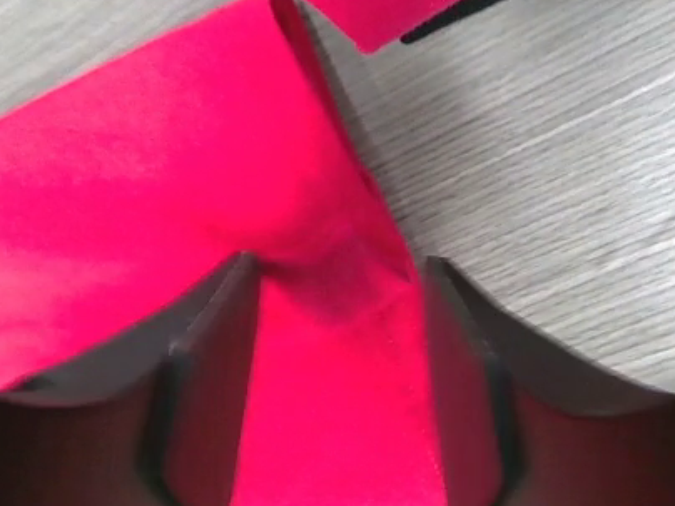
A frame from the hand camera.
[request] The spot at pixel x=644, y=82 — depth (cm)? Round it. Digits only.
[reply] 16
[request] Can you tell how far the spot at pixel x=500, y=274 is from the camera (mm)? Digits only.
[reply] 185
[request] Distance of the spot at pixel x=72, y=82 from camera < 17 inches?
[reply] Yep.
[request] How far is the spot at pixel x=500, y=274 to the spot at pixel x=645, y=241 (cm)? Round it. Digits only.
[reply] 4
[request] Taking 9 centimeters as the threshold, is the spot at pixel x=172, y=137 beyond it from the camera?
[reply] Yep.
